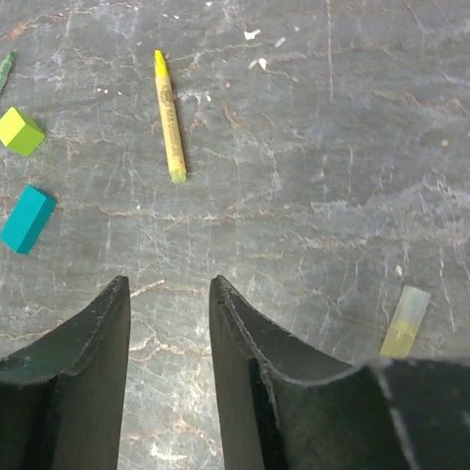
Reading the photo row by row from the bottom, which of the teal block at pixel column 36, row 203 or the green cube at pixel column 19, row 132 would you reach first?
The teal block.

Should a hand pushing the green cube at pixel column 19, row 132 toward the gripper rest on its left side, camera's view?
Yes.

